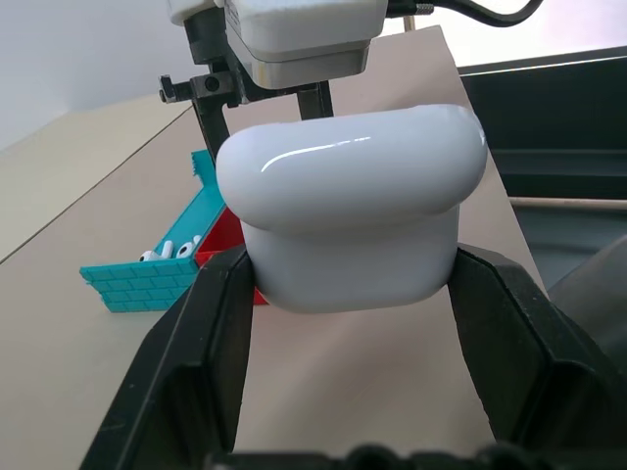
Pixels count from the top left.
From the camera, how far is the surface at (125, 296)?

Approx. 207 mm

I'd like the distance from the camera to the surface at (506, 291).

Approx. 70 mm

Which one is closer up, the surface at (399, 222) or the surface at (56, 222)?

The surface at (399, 222)

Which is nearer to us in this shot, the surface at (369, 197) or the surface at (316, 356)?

The surface at (369, 197)

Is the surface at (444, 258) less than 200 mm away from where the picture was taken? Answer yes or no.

Yes

